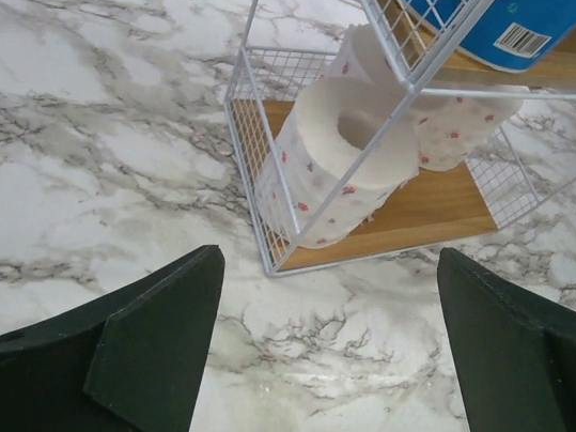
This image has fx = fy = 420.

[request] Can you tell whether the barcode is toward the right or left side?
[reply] Right
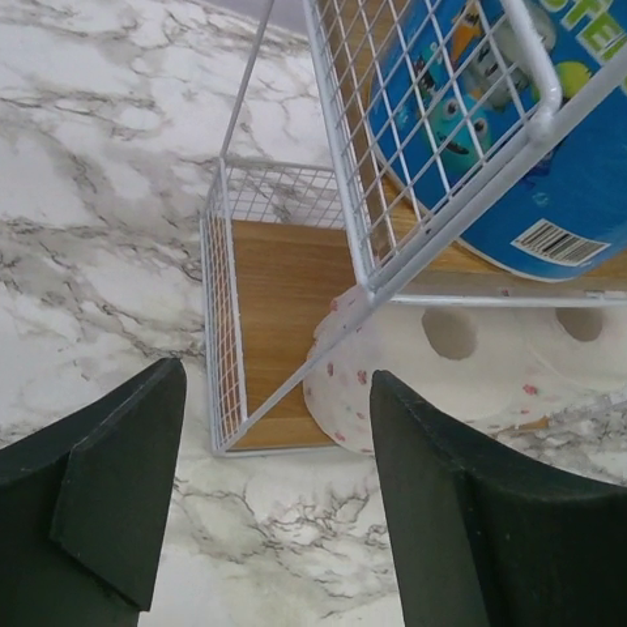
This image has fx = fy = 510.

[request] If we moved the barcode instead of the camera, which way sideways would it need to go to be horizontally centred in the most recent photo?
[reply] Left
